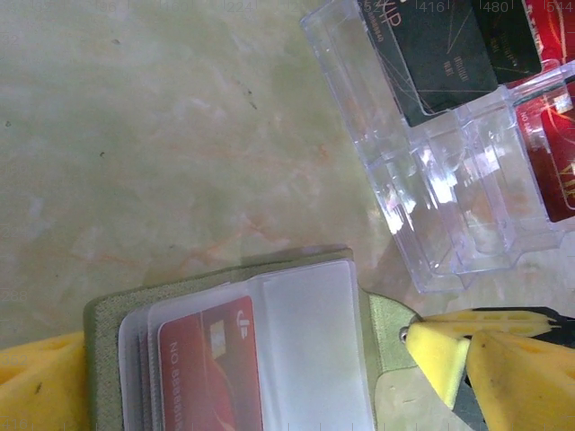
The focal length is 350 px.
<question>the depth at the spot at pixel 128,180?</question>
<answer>0.136 meters</answer>
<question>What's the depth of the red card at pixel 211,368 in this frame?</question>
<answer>0.104 meters</answer>
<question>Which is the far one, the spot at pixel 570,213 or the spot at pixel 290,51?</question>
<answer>The spot at pixel 570,213</answer>
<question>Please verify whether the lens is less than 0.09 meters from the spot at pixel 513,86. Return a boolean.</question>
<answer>False</answer>
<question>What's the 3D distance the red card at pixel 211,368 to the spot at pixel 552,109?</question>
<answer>0.250 meters</answer>
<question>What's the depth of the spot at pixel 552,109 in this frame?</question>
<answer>0.221 meters</answer>
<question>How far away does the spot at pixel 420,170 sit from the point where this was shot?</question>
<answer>0.241 meters</answer>
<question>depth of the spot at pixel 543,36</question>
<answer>0.212 meters</answer>
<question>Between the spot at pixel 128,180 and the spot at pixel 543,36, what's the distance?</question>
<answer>0.249 meters</answer>
